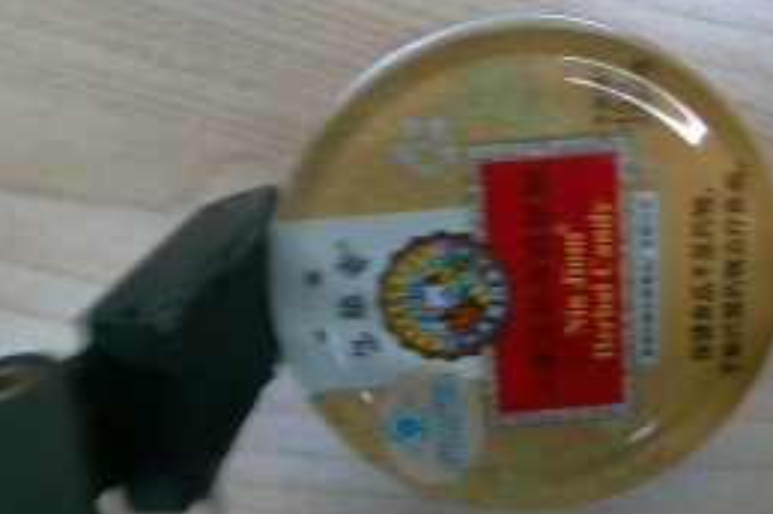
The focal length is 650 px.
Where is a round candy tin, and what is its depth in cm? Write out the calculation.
Pixel: (529, 264)
Edge pixels: (309, 154), (754, 377)
Size in pixels = sqrt((754 - 309)**2 + (377 - 154)**2) = 498 px
Real size ~ 6.0 cm
Distance = focal length * real size / size in pixels = 650 * 6.0 / 498 = 7.8 cm
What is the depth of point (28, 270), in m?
0.108
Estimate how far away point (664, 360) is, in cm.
7.8
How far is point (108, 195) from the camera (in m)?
0.106
